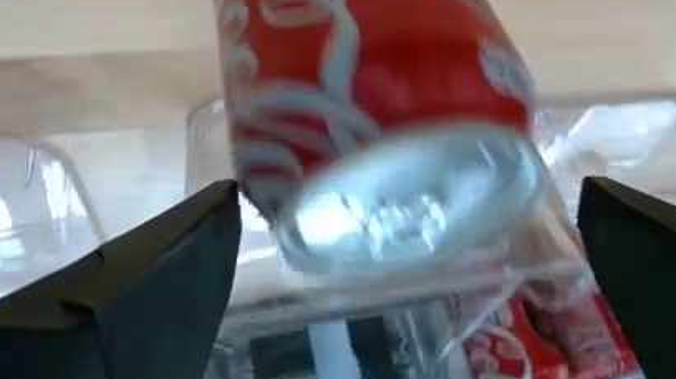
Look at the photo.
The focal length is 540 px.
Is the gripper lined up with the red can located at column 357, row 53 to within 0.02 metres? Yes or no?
No
